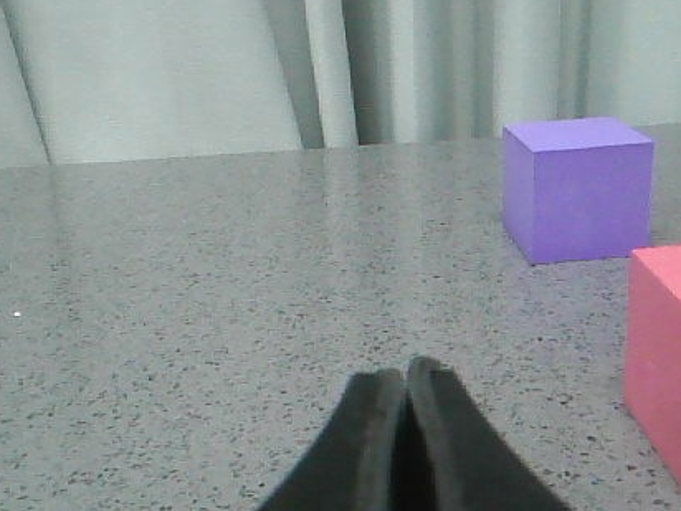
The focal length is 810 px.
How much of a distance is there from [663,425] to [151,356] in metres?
0.206

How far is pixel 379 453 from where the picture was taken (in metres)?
0.093

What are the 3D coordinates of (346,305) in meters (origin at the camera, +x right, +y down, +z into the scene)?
(0.003, 0.023, 0.380)

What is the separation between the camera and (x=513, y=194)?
433mm

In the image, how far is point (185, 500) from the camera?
0.258m

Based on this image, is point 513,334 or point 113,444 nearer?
point 113,444

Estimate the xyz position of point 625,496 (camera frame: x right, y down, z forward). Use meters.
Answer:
(0.085, 0.072, 0.240)

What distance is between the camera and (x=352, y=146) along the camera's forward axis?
0.651 m

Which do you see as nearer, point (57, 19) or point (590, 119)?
point (590, 119)

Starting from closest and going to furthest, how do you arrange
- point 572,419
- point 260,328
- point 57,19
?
point 572,419 → point 260,328 → point 57,19

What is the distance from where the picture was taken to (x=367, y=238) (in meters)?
0.458

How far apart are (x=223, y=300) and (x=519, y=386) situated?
15.6 centimetres

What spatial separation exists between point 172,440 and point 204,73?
0.406m

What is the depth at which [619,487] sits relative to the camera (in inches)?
9.60

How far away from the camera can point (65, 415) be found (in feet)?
1.019

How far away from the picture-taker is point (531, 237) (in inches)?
15.76

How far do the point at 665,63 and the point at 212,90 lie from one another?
1.197ft

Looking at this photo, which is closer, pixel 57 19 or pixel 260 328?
pixel 260 328

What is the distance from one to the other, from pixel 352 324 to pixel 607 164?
147 millimetres

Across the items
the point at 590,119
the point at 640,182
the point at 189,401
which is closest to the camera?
the point at 189,401

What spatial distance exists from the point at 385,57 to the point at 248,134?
12.8 centimetres

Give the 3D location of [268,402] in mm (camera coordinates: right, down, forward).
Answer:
(-27, 55, 306)

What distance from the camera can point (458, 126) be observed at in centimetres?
68.3
